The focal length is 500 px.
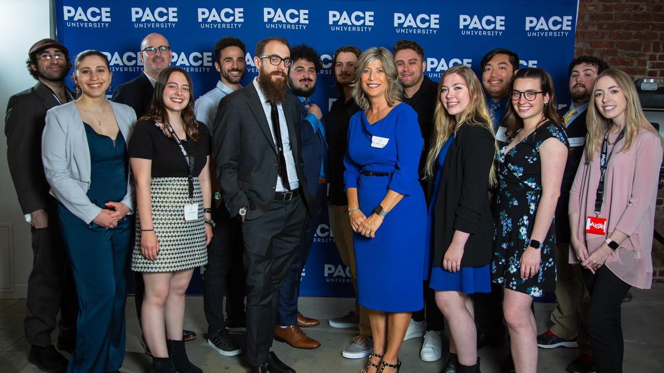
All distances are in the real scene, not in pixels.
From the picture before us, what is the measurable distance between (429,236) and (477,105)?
73cm

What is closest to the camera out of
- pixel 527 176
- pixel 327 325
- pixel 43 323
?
pixel 527 176

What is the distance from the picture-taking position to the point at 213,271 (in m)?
3.32

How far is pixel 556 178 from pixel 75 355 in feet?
8.61

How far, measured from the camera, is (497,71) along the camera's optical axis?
133 inches

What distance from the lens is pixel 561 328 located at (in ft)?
11.3

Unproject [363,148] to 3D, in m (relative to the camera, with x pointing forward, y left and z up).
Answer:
(2.73, -0.17, 0.21)

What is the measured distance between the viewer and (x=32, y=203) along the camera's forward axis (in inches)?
120

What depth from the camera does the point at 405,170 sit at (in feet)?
8.54

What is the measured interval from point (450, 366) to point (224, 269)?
1548 mm

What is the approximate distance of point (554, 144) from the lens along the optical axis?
2383 mm

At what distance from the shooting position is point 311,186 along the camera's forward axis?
3070 millimetres

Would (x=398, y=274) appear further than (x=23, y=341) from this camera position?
No

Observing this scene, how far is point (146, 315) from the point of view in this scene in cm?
265

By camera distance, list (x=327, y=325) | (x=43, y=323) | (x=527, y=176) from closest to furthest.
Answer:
1. (x=527, y=176)
2. (x=43, y=323)
3. (x=327, y=325)

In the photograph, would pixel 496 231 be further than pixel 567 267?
No

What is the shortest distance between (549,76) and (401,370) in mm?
1893

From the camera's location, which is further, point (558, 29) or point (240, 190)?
point (558, 29)

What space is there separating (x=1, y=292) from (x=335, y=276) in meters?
2.88

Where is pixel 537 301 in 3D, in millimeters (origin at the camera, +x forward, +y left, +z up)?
(4375, -1785, -1002)

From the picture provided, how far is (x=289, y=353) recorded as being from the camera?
3.31 metres

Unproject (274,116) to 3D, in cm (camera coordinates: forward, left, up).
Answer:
(276, 31, 39)

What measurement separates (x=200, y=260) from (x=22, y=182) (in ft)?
4.08
